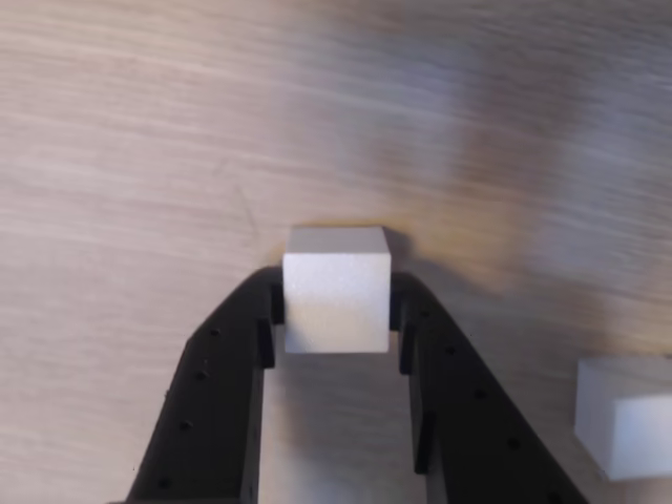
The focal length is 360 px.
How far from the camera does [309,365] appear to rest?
4.88 inches

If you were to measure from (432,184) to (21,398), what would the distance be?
15.6 centimetres

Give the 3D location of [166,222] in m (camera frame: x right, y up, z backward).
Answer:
(-0.053, 0.011, -0.116)

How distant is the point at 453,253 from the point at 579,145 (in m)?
0.05

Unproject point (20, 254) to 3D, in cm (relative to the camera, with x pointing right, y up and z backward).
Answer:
(-10.0, 0.1, -11.6)

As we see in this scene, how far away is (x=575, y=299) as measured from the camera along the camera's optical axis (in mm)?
121

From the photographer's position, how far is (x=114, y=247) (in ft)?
0.38

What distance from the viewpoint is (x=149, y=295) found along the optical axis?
4.68 inches

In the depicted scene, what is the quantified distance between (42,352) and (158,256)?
2.04 inches

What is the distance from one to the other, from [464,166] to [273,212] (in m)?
0.06

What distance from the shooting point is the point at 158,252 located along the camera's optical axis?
0.384 ft

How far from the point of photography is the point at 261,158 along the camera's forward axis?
11.3cm

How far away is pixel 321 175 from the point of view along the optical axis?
0.375 ft

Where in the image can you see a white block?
(336, 289)

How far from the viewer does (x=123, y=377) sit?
123 millimetres
